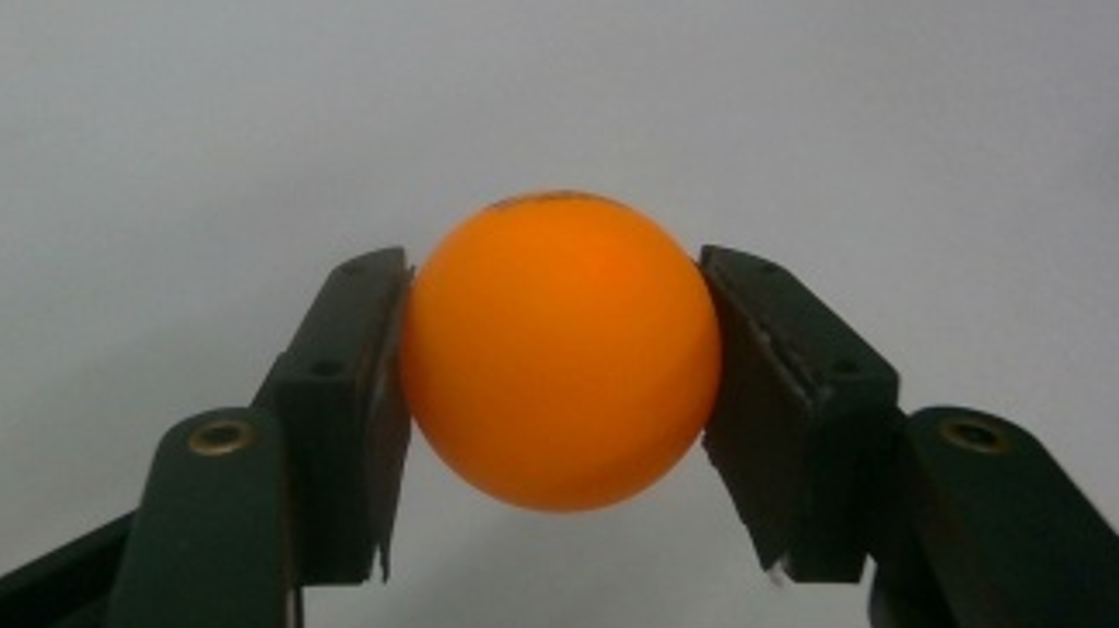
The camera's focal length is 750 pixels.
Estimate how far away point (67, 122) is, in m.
0.22
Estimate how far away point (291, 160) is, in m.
0.23
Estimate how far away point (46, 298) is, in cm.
18.7
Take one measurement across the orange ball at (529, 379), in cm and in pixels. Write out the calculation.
Actual size ≈ 3.3 cm
Endpoints: (448, 461), (670, 239)
Size in pixels = √((670 − 448)² + (461 − 239)²) = 314 px
